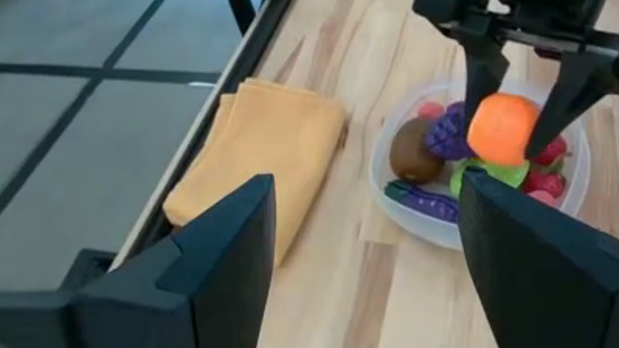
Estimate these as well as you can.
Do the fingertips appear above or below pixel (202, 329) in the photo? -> Above.
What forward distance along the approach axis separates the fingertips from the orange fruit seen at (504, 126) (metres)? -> ~0.219 metres.
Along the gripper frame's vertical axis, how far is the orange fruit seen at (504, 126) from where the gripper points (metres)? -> Down by 0.074 metres.
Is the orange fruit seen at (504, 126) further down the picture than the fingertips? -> No.
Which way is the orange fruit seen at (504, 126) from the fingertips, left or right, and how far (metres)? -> Right by 0.117 metres.
